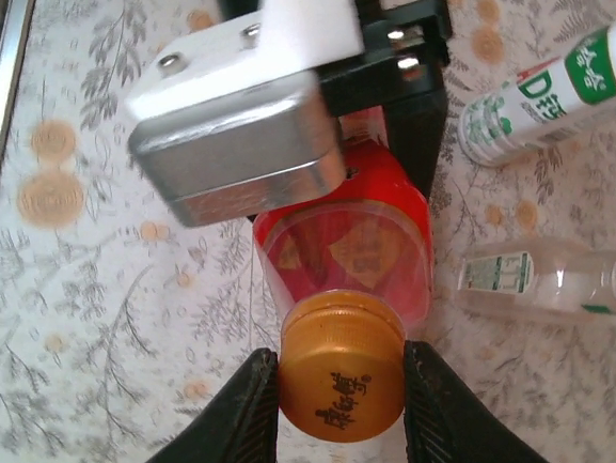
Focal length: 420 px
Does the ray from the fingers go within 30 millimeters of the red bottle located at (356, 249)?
yes
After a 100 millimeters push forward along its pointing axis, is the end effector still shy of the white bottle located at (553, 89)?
yes
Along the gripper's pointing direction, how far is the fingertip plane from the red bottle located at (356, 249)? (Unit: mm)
30 millimeters
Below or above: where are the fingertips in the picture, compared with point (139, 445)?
above
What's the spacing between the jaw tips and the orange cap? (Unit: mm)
6 millimeters
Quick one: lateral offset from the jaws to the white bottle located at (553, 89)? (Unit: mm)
153 millimeters right
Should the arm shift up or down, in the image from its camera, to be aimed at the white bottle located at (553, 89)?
up
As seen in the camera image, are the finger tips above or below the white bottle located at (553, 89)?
below
